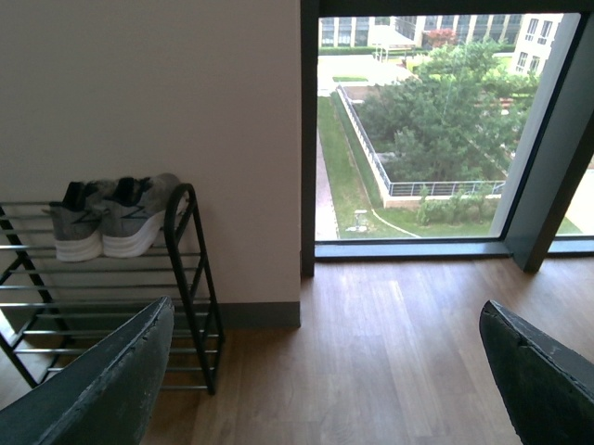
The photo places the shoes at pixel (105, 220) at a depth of 60.0 cm.
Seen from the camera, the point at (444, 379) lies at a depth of 96.2 cm.
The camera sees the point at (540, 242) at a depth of 123.5 cm.
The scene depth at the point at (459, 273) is 130.7 cm.
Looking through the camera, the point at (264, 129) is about 67.6 cm away.
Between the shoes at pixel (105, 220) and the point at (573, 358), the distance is 64.3 cm.
